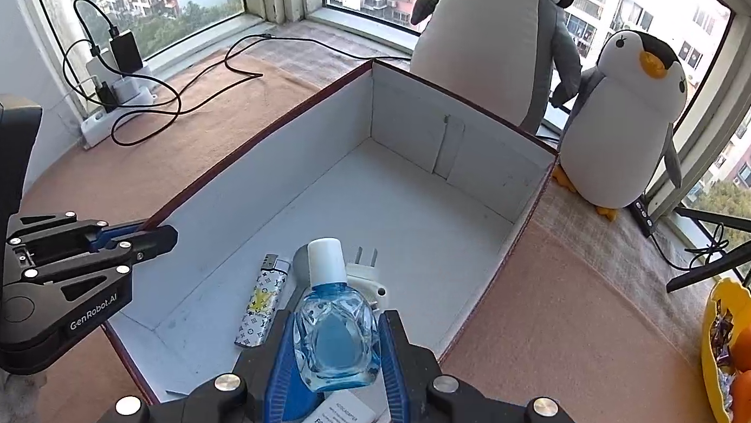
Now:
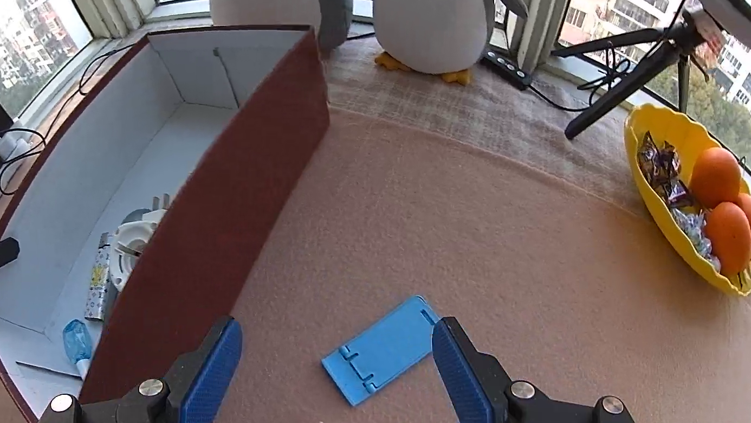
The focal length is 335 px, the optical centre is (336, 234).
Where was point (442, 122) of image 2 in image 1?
[593, 253]
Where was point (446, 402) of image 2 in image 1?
out of view
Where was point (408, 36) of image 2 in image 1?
[590, 166]
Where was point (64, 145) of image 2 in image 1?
[261, 147]
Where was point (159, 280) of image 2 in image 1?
hidden
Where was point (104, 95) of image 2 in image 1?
[318, 109]
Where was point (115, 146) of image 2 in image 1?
[304, 163]
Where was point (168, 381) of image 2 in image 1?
on the gripper
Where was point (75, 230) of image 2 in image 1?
[233, 237]
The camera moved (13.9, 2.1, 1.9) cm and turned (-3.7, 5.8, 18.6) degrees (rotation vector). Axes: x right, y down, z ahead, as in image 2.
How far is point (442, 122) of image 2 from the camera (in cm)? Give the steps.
Same point in image 1: (593, 253)
Lens distortion: too large to triangulate
Depth ~ 28.9 cm
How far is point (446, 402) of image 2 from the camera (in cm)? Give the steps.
Same point in image 1: out of view, so can't triangulate
Depth ~ 18.4 cm
